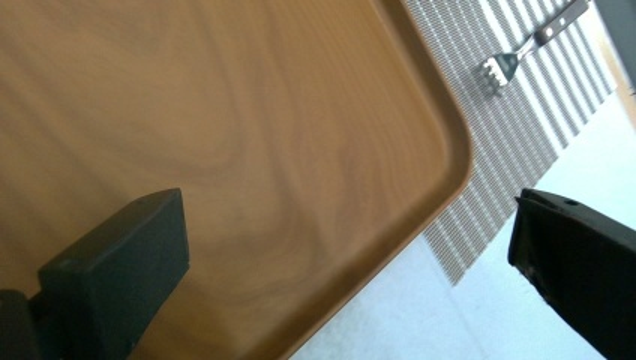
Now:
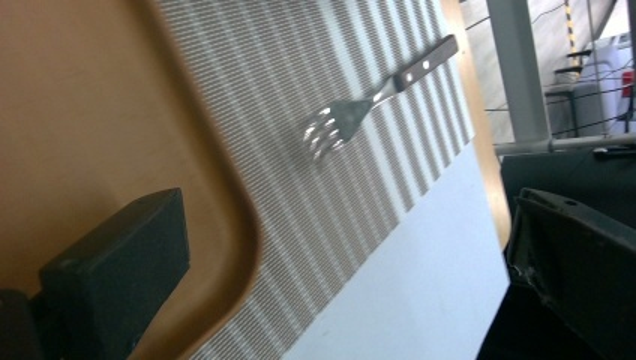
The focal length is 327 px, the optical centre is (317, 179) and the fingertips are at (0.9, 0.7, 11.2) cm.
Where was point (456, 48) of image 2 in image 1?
[586, 6]
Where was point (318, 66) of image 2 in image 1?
[477, 30]
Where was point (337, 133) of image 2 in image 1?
[497, 79]
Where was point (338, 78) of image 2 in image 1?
[492, 38]
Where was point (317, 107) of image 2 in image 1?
[481, 59]
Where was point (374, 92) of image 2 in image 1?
[519, 48]
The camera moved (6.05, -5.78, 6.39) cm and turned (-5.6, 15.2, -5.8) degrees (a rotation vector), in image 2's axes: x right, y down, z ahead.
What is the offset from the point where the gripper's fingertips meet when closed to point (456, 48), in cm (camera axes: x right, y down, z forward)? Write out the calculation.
Same point in image 1: (586, 6)
Lens distortion: small
Without the rotation = (586, 6) rotated by (5.6, -15.2, 5.8) degrees = (488, 17)
Shift in x = 488 - 456 = 32 px
Pixels from centre = 488 - 317 = 171 px
Depth = (focal length × move right - pixels from centre × move ahead) / shift = (327 × 6.05 - 171 × 6.39) / 32 = (1978.35 - 1092.69) / 32 = 885.66 / 32 = 27.7 cm
Right of the camera = (x - centre x) × depth / focal length = (456 - 317) × 27.7 / 327 = 11.8 cm
Down from the camera = (y - centre y) × depth / focal length = (48 - 179) × 27.7 / 327 = -11.1 cm
From the fingertips = (right, down, depth) - fingertips = (11.8, -11.1, 27.7) - (0.9, 0.7, 11.2) = (10.9, -11.8, 16.5) cm
If I closed now, would that point be between the fingertips? no
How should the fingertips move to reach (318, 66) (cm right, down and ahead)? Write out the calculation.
Same point in image 1: (477, 30)
Lens distortion: small
Without the rotation = (477, 30) rotated by (5.6, -15.2, 5.8) degrees = (399, 18)
Shift in x = 399 - 318 = 81 px
Pixels from centre = 399 - 317 = 82 px
Depth = (focal length × move right - pixels from centre × move ahead) / shift = (327 × 6.05 - 82 × 6.39) / 81 = (1978.35 - 523.98) / 81 = 1454.37 / 81 = 18.0 cm
Right of the camera = (x - centre x) × depth / focal length = (318 - 317) × 18.0 / 327 = 0.1 cm
Down from the camera = (y - centre y) × depth / focal length = (66 - 179) × 18.0 / 327 = -6.2 cm
From the fingertips = (right, down, depth) - fingertips = (0.1, -6.2, 18.0) - (0.9, 0.7, 11.2) = (-0.8, -6.9, 6.8) cm
If I closed now, would that point be between the fingertips? no
